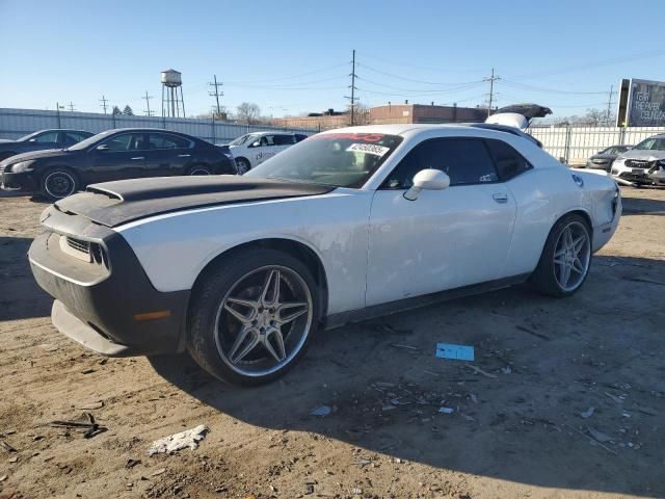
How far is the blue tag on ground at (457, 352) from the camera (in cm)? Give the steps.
Opposite edges: (435, 350), (474, 354)
True span: about 27.9 cm
Span in pixels = sqrt((474 - 435)^2 + (354 - 350)^2) = 39 px
Focal length: about 520 px
Distance = focal length * true span / span in pixels = 520 * 27.9 / 39 = 372.0 cm
